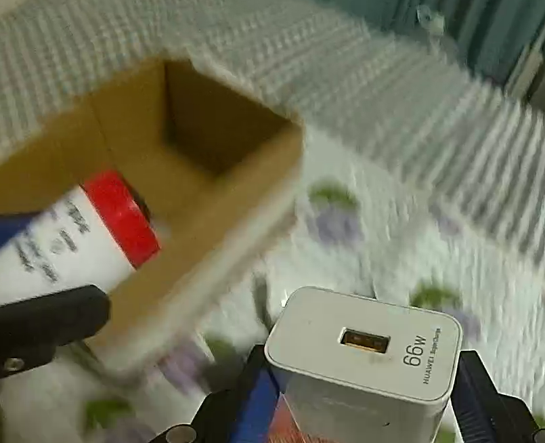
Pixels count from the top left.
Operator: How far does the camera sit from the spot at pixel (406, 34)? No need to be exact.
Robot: approx. 1.59 metres
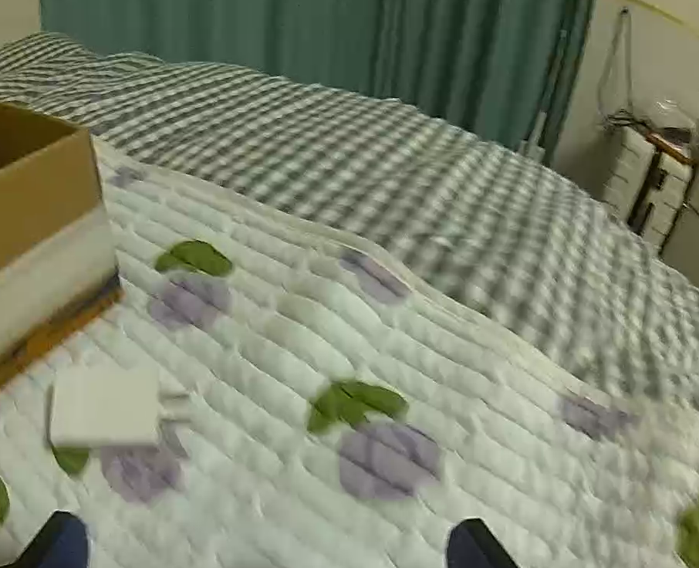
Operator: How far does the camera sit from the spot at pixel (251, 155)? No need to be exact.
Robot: approx. 0.38 metres
